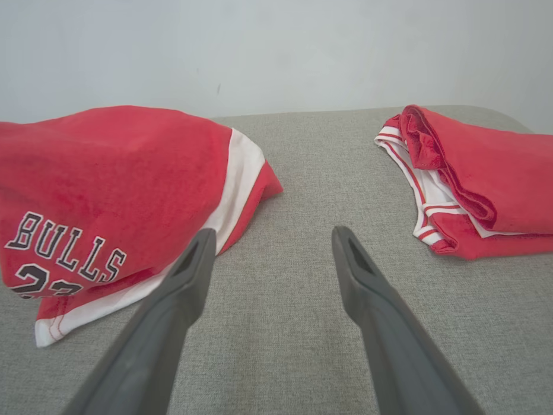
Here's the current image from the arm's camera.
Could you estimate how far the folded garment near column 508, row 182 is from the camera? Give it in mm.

214 millimeters.

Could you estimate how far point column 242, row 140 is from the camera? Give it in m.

0.255 meters.

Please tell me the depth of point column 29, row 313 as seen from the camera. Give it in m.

0.198 meters.

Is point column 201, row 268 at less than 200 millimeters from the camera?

Yep.

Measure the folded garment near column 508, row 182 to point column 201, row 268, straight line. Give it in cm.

23.8 centimeters.

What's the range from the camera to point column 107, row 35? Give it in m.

0.542 meters.

